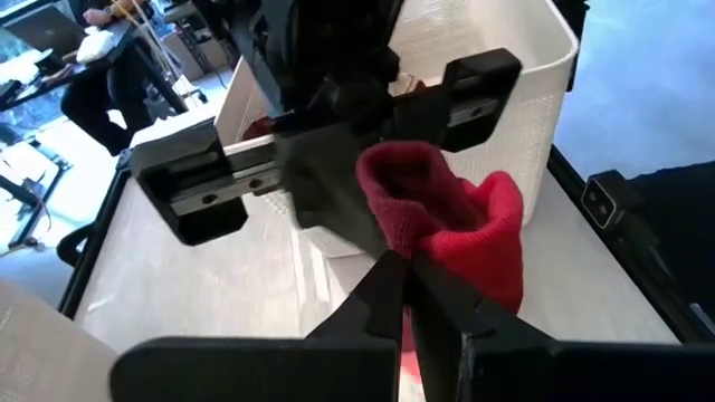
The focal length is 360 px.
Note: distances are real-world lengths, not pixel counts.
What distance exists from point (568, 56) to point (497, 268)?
0.701ft

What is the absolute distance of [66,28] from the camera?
77.22 inches

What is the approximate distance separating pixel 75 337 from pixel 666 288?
57.3 cm

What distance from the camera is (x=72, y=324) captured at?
1.204ft

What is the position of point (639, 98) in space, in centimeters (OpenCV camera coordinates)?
(125.3, -48.1, 160.8)

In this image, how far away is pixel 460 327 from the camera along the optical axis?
0.061 metres

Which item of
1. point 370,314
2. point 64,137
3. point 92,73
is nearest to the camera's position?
point 370,314

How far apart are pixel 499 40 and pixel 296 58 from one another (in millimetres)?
392

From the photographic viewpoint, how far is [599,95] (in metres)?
1.692

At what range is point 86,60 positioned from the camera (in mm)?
1849

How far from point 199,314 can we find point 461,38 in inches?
21.67

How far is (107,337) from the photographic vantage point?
52.0 centimetres

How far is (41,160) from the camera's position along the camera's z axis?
3082 millimetres

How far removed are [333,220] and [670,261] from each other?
35.7 cm

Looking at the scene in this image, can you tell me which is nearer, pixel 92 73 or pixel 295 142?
pixel 295 142

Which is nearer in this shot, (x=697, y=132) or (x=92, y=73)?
(x=697, y=132)

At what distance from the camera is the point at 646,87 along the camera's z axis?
1.637 m

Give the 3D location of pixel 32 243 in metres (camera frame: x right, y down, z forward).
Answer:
(-2.319, 0.270, 2.533)

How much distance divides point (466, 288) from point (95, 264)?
29.70 inches

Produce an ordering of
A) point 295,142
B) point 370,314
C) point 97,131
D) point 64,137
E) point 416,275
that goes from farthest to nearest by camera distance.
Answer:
point 64,137 > point 97,131 > point 295,142 > point 416,275 > point 370,314

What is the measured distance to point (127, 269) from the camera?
1.978 ft

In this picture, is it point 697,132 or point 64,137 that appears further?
point 64,137

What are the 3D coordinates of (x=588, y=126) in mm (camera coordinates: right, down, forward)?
(1017, -354, 1605)
